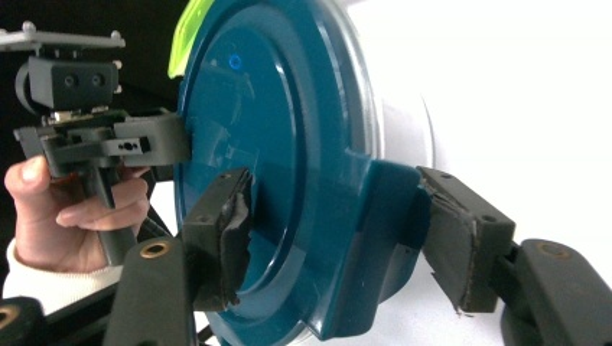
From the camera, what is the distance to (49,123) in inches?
7.75

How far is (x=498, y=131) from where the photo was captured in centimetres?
12.8

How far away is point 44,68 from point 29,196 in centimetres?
7.8

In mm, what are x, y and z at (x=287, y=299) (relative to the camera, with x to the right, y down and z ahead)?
(-5, 36, 90)

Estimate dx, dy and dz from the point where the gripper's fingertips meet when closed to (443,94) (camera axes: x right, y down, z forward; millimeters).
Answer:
(58, -44, 39)

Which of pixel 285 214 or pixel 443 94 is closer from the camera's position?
pixel 285 214

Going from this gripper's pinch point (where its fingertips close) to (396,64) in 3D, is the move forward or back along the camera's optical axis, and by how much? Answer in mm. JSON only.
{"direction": "forward", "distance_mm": 65}

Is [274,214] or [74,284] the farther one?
[74,284]

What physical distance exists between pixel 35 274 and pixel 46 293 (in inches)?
0.64

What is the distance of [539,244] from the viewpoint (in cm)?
6.5

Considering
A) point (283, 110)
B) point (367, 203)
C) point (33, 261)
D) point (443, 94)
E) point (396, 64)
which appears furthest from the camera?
point (33, 261)

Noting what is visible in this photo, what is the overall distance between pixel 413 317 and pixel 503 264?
0.08 metres

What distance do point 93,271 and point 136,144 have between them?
0.14m

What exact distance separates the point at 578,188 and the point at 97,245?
29.5cm

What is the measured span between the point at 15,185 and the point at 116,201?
0.183ft

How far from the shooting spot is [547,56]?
0.397ft

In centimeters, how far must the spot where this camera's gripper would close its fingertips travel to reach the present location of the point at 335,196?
3.6

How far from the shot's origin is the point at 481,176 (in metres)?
0.13

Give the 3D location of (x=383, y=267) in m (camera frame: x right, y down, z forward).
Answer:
(0.019, 0.023, 0.077)

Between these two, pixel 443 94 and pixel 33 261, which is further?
pixel 33 261

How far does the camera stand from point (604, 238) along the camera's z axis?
97 mm

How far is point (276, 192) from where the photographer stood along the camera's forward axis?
9.4 centimetres

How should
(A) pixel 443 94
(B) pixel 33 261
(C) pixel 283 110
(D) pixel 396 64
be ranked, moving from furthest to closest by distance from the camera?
(B) pixel 33 261, (D) pixel 396 64, (A) pixel 443 94, (C) pixel 283 110

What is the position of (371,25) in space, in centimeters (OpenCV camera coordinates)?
(4.3, -9.6, 20.3)

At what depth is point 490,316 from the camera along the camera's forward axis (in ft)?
0.38

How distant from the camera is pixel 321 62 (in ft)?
0.27

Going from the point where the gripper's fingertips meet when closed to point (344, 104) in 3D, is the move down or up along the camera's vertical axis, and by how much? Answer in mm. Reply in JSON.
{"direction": "up", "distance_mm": 23}
